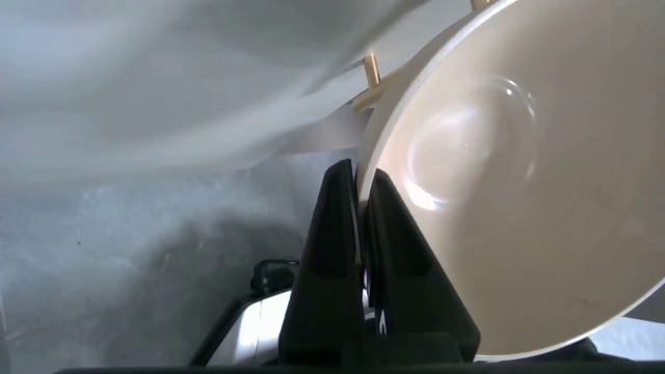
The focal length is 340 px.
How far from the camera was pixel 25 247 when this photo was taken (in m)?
0.558

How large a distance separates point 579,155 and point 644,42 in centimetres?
5.4

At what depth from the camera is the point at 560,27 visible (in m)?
0.134

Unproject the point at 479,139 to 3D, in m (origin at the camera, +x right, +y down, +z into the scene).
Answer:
(0.074, -0.026, 0.169)

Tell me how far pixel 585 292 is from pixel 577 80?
102 millimetres

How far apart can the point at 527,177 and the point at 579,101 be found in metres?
0.042

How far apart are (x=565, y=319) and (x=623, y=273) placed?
1.46 inches

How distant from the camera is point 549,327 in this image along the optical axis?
156mm

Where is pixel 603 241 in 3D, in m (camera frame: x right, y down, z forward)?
(0.137, 0.025, 0.170)

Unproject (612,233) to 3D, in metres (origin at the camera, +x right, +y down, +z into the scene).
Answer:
(0.140, 0.020, 0.168)

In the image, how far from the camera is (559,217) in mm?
177

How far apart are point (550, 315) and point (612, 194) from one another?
6.8cm

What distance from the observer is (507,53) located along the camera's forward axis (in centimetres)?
14.2

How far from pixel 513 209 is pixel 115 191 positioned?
2.208 ft

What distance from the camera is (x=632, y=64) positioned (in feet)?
0.468

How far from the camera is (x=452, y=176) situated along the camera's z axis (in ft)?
0.566

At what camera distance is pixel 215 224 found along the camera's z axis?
28.64 inches

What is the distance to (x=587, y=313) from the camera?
0.160m
